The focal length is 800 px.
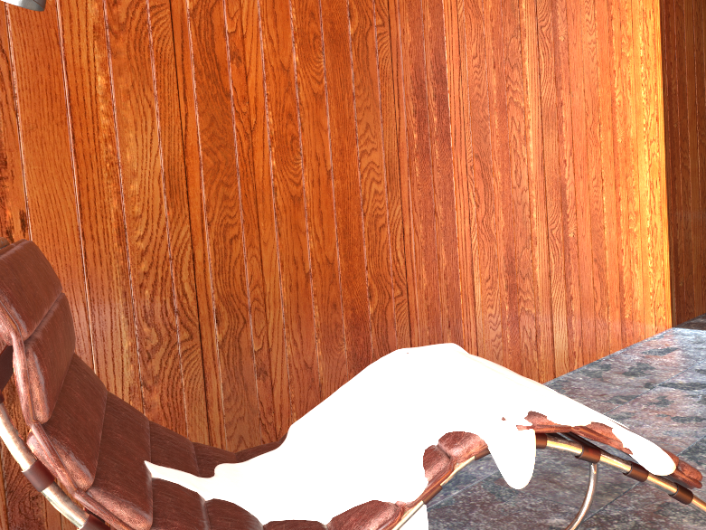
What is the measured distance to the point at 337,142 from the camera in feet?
8.27

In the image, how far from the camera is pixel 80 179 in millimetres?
1954

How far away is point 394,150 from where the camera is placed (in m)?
2.70

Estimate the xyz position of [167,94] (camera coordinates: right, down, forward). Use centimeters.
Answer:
(-49, -45, 210)

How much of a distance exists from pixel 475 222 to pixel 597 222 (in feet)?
2.96

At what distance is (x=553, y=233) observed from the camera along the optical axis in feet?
11.1

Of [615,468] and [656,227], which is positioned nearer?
[615,468]

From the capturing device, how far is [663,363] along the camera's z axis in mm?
3536

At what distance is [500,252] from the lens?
313cm

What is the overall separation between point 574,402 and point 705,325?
3068mm

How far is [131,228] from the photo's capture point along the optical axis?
2.05m

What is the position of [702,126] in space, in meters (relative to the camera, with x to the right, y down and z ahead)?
(1.96, -0.78, 4.39)

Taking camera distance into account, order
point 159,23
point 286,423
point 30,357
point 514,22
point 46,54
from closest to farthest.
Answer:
point 30,357, point 46,54, point 159,23, point 286,423, point 514,22

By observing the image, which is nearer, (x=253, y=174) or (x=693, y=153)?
(x=253, y=174)

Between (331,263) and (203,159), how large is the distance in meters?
0.55

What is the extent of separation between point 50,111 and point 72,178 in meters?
0.16

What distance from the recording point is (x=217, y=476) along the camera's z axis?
1532mm

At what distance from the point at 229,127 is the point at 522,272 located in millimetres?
1501

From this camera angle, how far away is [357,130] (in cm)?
258

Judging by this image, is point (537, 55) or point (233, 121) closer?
point (233, 121)

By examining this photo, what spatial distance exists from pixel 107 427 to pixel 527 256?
219 centimetres

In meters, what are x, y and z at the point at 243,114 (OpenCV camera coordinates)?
(-0.31, -0.43, 2.27)

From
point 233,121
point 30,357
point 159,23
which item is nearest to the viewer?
point 30,357
